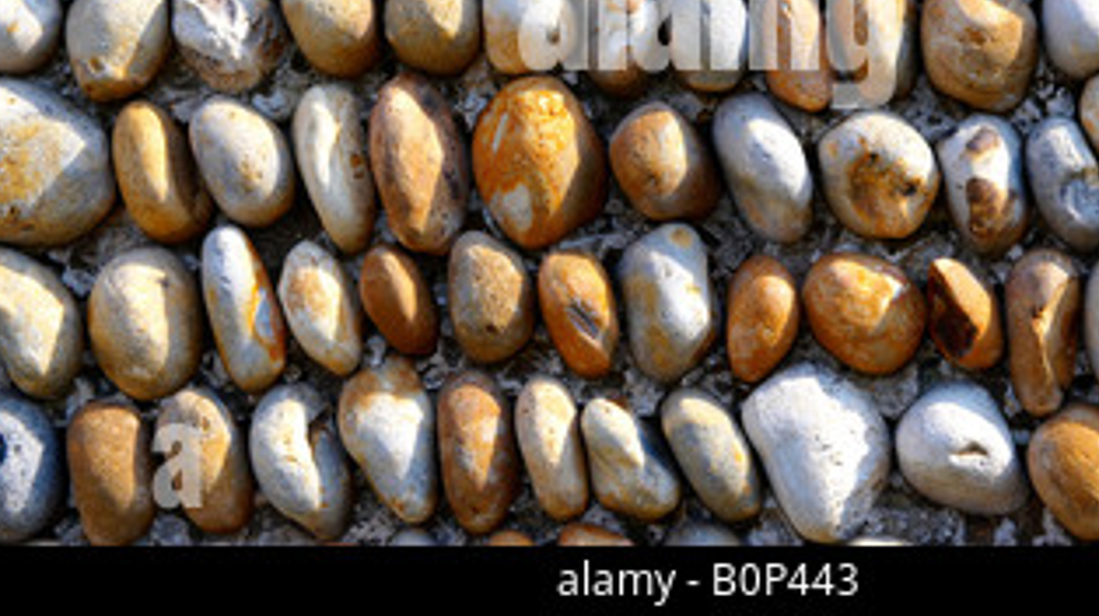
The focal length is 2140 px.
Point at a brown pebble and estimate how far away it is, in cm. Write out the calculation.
Location: (418, 162)
Edges: (404, 75), (435, 253)
Span in the image = √((435 − 404)² + (253 − 75)²) = 181 px
Real span ≈ 9.3 cm
Depth = focal length × real span / span in the image = 2140 × 9.3 / 181 = 110.0 cm
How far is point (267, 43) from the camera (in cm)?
113.2
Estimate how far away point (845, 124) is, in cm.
110.6
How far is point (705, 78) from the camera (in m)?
1.112
